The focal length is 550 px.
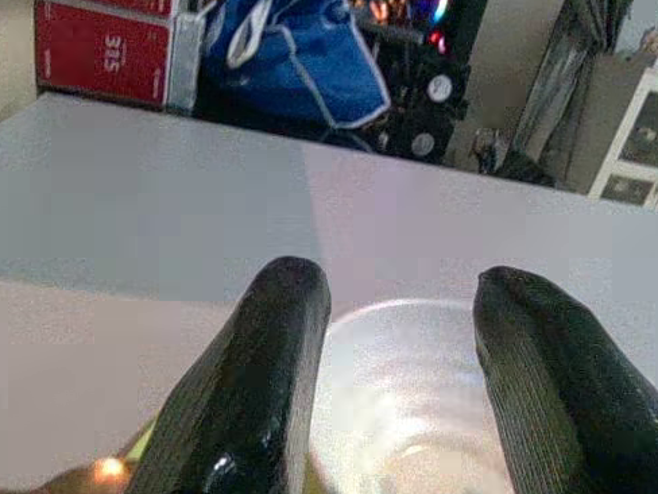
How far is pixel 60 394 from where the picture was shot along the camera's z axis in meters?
0.268

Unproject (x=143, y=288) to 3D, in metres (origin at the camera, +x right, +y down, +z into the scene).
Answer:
(-0.119, 0.026, 0.358)

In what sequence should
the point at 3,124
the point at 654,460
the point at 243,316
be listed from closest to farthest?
the point at 654,460
the point at 243,316
the point at 3,124

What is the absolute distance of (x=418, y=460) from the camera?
255 millimetres

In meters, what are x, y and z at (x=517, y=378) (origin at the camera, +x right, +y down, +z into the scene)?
(0.028, 0.020, 0.080)

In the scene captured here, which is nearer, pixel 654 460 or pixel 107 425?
pixel 654 460

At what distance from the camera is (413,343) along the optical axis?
0.262 metres

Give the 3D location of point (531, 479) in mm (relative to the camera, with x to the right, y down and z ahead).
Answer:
(28, 32, 75)

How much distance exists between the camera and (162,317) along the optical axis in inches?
13.17

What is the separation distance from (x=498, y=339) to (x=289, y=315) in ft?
0.117

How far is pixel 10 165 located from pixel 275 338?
479 mm

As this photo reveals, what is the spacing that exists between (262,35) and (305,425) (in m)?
0.770

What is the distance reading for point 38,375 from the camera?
0.275 metres

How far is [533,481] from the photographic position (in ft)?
0.244

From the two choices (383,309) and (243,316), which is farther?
(383,309)

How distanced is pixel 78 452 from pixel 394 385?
0.141 metres

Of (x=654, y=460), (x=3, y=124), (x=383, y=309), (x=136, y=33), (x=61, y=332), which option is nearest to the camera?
(x=654, y=460)

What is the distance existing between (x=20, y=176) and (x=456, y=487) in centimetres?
40.8

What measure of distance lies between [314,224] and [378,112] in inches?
17.03

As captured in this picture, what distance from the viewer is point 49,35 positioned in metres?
0.683

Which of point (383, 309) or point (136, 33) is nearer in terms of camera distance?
point (383, 309)

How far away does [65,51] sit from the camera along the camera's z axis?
0.694 meters

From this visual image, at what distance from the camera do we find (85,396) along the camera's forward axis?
27.0 centimetres
